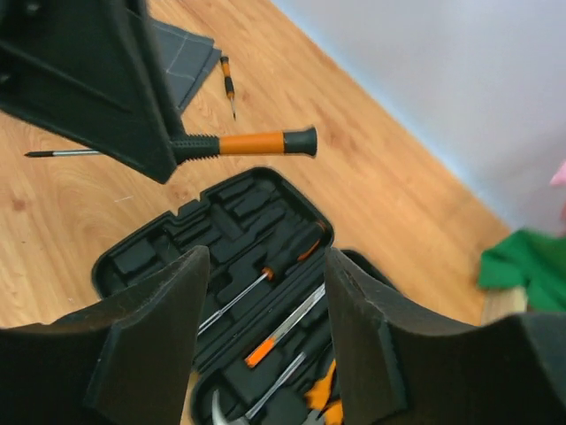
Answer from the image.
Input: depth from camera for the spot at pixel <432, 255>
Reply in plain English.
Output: 19.3 inches.
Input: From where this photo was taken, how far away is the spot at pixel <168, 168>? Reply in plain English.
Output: The camera is 6.4 inches from the spot at pixel <168, 168>.
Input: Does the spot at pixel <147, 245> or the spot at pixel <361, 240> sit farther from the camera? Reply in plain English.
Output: The spot at pixel <361, 240> is the farther one.
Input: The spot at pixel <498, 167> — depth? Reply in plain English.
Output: That's 22.1 inches.
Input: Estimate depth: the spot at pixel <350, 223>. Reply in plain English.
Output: It's about 19.0 inches away.
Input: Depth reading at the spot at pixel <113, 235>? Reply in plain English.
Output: I'd estimate 15.0 inches.
